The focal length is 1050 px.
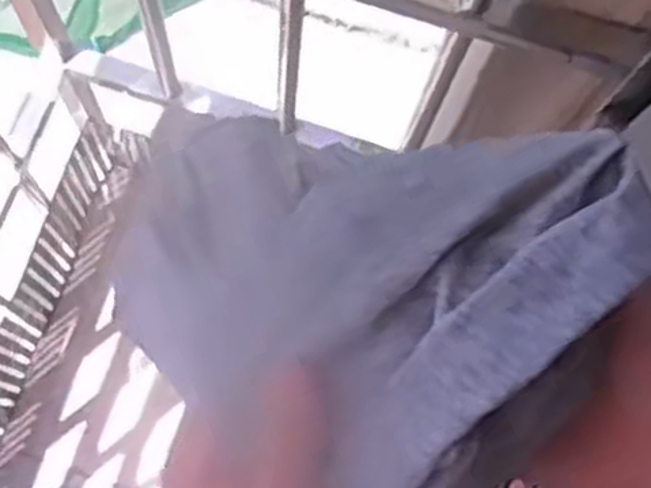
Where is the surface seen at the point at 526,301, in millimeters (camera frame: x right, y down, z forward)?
(53, 15, 278)

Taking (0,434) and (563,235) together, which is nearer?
(563,235)

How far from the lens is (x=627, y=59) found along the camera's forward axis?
697 mm

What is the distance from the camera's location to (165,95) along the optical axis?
3.431 feet

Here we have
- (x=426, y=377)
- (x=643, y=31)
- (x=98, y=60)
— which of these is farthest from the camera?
(x=98, y=60)

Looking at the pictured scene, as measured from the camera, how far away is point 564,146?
304 mm

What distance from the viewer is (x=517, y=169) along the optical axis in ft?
0.976

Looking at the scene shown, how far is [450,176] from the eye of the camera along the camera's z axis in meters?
0.295

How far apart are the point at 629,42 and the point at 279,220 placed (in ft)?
1.528

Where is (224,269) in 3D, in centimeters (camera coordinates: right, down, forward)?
(-2.8, 0.7, 29.4)

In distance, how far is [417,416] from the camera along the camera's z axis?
0.268 meters

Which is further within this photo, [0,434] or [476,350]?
[0,434]

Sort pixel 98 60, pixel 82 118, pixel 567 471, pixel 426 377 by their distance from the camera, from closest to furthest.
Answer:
pixel 426 377
pixel 567 471
pixel 98 60
pixel 82 118

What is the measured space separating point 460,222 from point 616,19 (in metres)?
0.438

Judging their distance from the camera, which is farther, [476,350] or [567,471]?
[567,471]

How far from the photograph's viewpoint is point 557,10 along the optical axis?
68.2cm

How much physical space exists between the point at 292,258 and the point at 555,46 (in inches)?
18.68

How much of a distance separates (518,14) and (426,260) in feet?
1.498

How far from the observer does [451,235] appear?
0.938 ft

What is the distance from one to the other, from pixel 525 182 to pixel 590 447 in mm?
118

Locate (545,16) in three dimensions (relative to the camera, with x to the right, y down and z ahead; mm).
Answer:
(144, -148, 690)

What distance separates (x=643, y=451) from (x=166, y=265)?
17.3cm

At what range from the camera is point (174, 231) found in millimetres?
305
